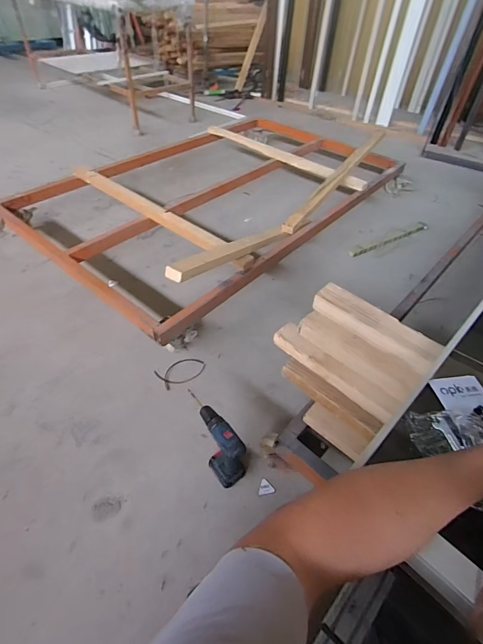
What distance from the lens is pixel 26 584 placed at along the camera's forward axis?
2.663 feet

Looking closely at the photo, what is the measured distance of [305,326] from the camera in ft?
2.545

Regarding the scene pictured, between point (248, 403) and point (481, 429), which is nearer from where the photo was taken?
point (481, 429)

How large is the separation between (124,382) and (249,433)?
468 millimetres

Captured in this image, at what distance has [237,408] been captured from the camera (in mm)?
1163

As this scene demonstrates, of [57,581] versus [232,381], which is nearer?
[57,581]

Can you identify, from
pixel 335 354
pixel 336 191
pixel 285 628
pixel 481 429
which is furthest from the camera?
pixel 336 191

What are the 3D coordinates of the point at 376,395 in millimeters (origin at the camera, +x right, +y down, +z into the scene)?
(272, 149, 714)

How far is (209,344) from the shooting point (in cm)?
132.9

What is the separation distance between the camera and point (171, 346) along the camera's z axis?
1.256m

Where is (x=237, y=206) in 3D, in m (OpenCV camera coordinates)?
(-0.023, -0.682, 2.094)

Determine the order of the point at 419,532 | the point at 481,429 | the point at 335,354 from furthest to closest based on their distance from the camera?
1. the point at 335,354
2. the point at 481,429
3. the point at 419,532

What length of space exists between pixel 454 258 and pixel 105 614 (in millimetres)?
1743

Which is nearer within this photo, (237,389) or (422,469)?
(422,469)

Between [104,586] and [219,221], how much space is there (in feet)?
5.673

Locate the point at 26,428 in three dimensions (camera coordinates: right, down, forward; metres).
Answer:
(-0.652, 0.322, 1.076)

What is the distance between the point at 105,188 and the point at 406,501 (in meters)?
1.894

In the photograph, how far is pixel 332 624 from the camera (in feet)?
1.668

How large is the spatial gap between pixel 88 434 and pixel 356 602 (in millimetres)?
843

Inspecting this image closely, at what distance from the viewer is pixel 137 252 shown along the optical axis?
1.700 meters

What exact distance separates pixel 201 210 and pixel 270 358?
45.67 inches

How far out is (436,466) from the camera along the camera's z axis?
0.380 meters

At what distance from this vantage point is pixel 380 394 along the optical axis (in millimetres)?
706
